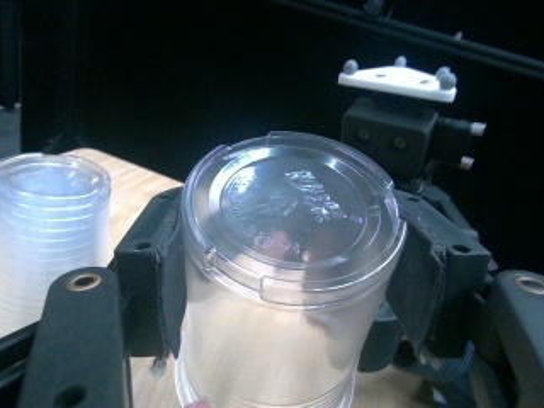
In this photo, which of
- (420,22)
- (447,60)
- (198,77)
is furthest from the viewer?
(198,77)

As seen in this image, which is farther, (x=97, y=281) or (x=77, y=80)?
(x=77, y=80)

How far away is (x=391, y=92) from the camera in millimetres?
176

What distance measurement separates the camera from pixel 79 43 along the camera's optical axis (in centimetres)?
116.8

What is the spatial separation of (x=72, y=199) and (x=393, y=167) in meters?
0.152

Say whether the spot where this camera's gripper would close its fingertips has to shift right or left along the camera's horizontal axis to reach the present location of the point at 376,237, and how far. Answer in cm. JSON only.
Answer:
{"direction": "right", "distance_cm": 2.0}

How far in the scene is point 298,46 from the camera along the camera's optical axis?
928mm

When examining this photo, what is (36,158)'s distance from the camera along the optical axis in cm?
16.9

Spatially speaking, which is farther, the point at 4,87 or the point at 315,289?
the point at 4,87

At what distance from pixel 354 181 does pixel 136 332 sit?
6.2cm

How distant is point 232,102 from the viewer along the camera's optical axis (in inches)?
40.43

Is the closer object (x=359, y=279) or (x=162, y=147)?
(x=359, y=279)

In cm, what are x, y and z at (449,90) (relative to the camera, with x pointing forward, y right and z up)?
(16.1, 7.6, 4.8)

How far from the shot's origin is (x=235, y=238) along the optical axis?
80 millimetres

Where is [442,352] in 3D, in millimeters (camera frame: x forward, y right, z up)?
(82, 37, -32)

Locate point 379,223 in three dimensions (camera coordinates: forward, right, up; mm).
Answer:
(86, 25, -4)

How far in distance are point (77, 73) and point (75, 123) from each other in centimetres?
18.4

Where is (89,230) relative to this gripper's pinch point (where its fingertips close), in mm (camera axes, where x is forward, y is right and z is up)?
(54, -88, -5)

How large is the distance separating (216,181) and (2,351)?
55 millimetres

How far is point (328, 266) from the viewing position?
0.078 m

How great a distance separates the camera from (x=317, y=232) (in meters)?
0.083

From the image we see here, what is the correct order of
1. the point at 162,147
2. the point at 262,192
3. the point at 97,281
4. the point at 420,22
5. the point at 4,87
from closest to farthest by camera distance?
the point at 97,281, the point at 262,192, the point at 420,22, the point at 162,147, the point at 4,87

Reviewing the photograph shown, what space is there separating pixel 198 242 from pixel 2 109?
2844 millimetres

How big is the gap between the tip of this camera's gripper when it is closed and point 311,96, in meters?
0.887

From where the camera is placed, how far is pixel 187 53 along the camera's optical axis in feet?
3.402

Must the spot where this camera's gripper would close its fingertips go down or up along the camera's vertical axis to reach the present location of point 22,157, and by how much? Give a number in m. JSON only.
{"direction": "up", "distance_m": 0.030}

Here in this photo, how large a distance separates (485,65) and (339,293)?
0.934m
